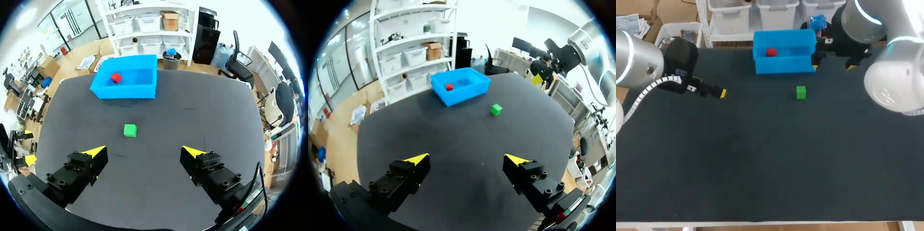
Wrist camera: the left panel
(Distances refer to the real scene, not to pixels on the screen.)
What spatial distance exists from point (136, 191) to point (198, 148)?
0.707 feet

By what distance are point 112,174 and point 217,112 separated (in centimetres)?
39.0

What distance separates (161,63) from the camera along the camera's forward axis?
144.5 cm

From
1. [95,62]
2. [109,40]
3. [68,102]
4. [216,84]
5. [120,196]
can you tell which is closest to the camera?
[120,196]

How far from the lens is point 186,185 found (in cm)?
21.1

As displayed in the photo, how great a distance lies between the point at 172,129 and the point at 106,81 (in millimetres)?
324

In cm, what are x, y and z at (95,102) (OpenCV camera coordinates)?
(-20.4, -3.9, 35.9)

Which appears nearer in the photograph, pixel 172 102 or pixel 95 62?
pixel 172 102

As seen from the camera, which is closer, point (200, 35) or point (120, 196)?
point (120, 196)

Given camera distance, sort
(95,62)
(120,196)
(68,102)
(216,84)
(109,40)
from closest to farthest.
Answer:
1. (120,196)
2. (216,84)
3. (68,102)
4. (95,62)
5. (109,40)

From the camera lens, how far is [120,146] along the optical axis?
280 mm

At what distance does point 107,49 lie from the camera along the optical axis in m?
1.935

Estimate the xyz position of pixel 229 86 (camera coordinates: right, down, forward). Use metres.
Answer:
(0.362, -0.116, 0.338)

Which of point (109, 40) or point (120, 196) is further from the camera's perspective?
point (109, 40)

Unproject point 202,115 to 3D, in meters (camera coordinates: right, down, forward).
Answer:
(0.175, 0.009, 0.297)

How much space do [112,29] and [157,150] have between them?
159.4 centimetres

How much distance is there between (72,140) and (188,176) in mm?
405

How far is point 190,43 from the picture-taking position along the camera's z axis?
109.6cm

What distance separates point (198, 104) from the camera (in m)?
0.315

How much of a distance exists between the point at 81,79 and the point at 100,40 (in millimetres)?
3000

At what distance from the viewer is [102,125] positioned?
0.314 m

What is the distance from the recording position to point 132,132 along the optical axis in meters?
0.267

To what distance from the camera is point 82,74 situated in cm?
136.6
